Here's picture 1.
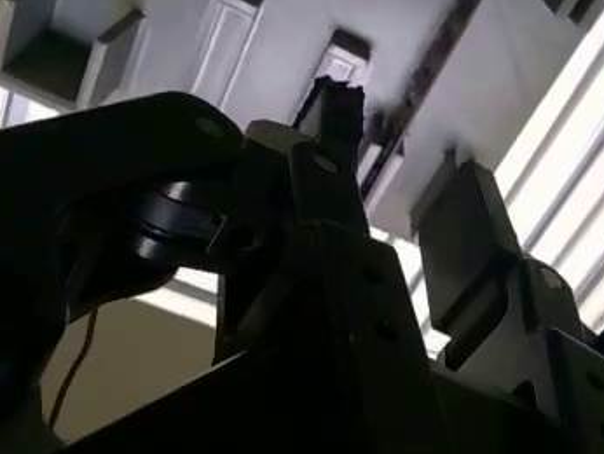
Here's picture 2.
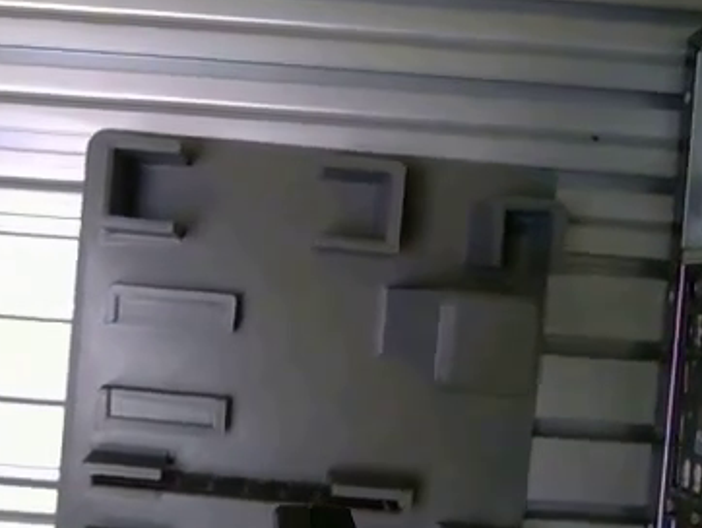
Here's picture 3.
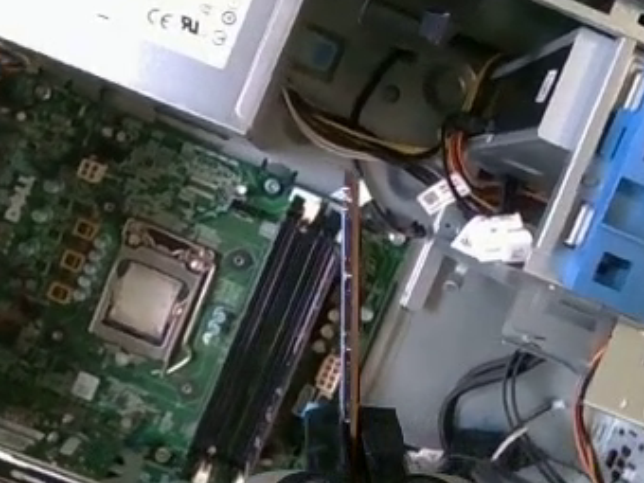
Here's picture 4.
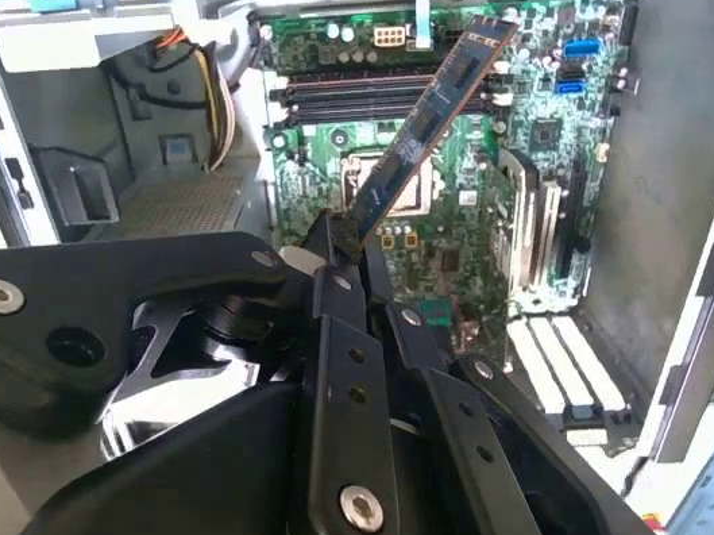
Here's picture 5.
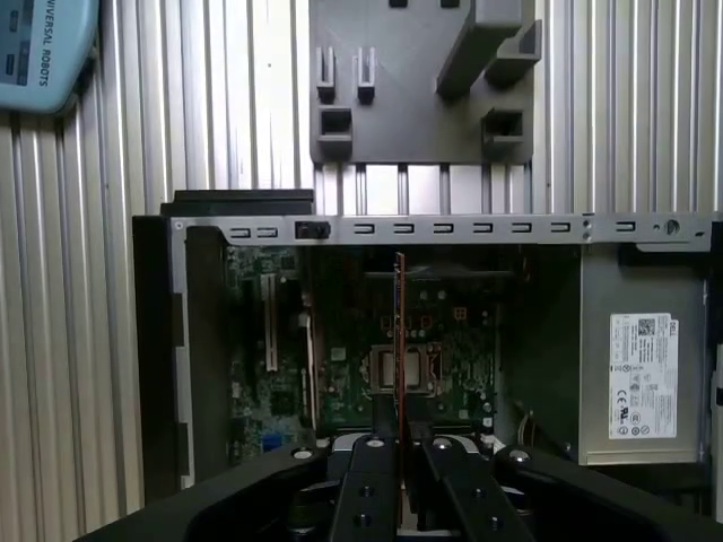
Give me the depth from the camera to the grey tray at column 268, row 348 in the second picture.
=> 0.348 metres
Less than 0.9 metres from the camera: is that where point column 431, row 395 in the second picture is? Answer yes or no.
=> yes
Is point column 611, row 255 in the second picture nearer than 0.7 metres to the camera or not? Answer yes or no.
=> yes
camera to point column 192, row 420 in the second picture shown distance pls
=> 0.336 metres
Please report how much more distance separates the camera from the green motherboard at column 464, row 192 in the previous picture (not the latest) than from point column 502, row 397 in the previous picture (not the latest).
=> 0.300 metres
